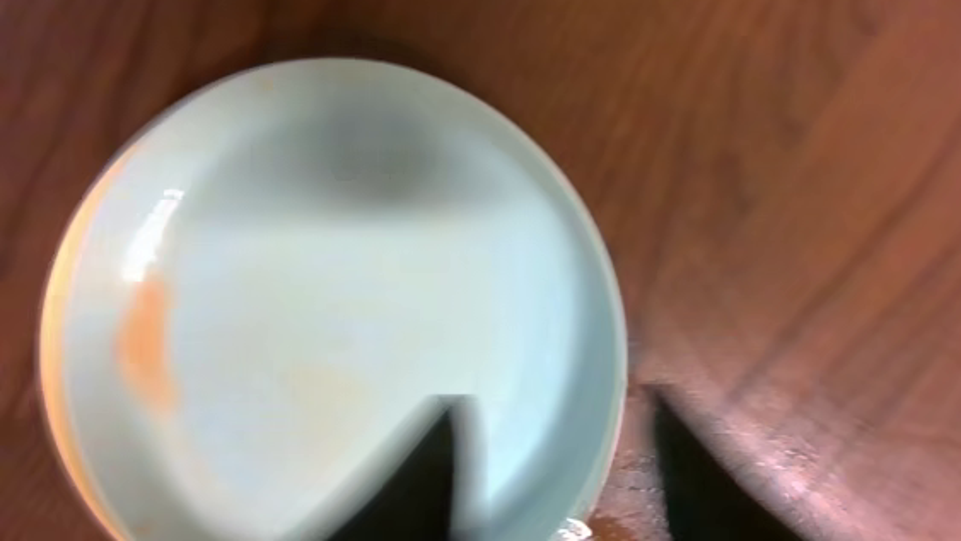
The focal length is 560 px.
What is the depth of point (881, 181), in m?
0.224
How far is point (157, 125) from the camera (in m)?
0.188
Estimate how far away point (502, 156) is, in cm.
20.5
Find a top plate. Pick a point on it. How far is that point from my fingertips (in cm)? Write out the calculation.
Where the fingertips would meet: at (540, 434), depth ≈ 9.5 cm
Top plate: at (325, 268), depth ≈ 21.0 cm
Ahead = object depth - fingertip depth = 21.0 - 9.5 = 11.5 cm
Right of the fingertips ≈ -8.2 cm
Down from the fingertips ≈ -2.1 cm
Distance = sqrt(ahead^2 + right^2 + down^2) = sqrt(11.5^2 + (-8.2)^2 + (-2.1)^2) = 14.3 cm
